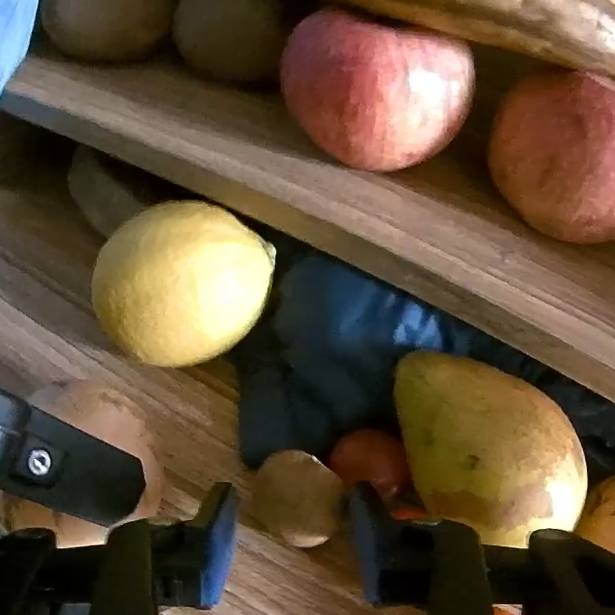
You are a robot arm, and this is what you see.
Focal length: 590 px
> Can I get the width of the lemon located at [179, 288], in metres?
About 0.056m across.
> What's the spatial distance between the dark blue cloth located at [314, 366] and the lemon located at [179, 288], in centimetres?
~5.0cm
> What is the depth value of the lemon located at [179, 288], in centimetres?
The camera is 17.8cm from the lemon located at [179, 288].
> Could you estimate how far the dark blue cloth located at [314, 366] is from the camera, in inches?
I'd say 7.5in.
